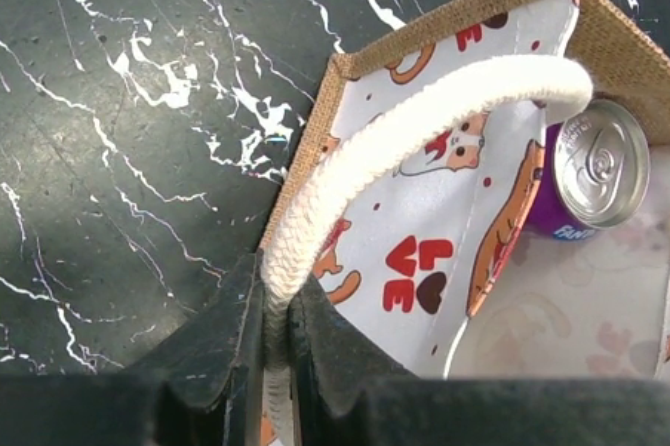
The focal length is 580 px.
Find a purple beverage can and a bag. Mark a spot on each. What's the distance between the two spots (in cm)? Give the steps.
Purple beverage can: at (593, 187), depth ≈ 23.7 cm
Bag: at (405, 202), depth ≈ 22.1 cm
Difference in the image plane ≈ 8.1 cm
Depth difference = 23.7 - 22.1 = 1.6 cm
Total distance = √(difference in the image plane² + depth difference²) = √(8.1² + 1.6²) = 8.3 cm
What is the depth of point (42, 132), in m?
0.265
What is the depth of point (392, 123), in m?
0.111
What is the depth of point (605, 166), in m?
0.239
